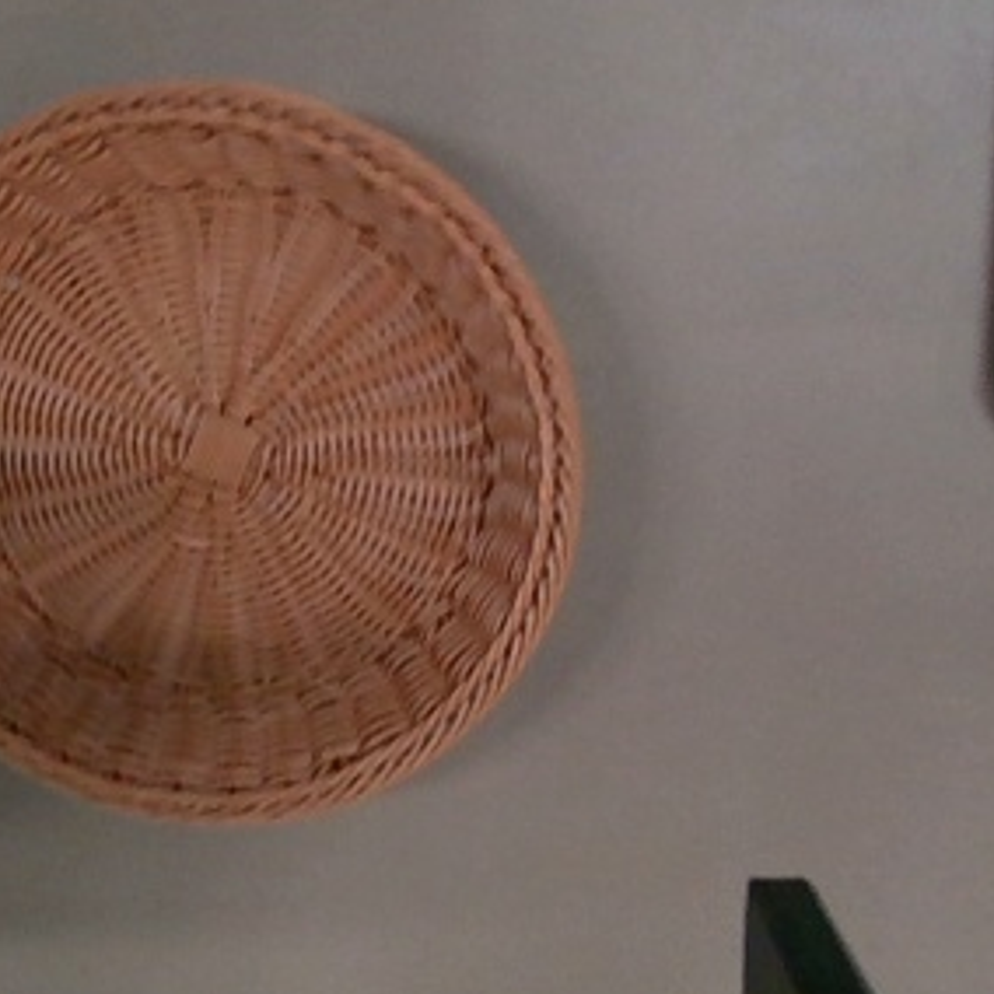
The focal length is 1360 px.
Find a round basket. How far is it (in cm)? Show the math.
Position in the image: (201, 414)
Opposite edges: (203, 85), (203, 817)
Span in the image = 817 - 85 = 732 px
Actual span ≈ 29.1 cm
Depth = focal length · actual span / span in the image = 1360 · 29.1 / 732 = 54.1 cm
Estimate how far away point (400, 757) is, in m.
0.553
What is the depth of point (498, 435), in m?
0.554
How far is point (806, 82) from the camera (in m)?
0.556
